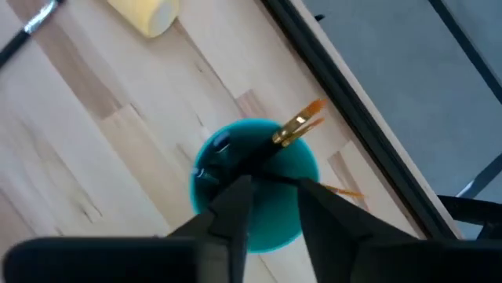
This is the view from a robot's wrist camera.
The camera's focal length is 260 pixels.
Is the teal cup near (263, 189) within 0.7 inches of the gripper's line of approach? no
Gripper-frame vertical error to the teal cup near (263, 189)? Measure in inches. down by 1.8 inches
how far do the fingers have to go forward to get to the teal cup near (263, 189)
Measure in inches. 2.9 inches
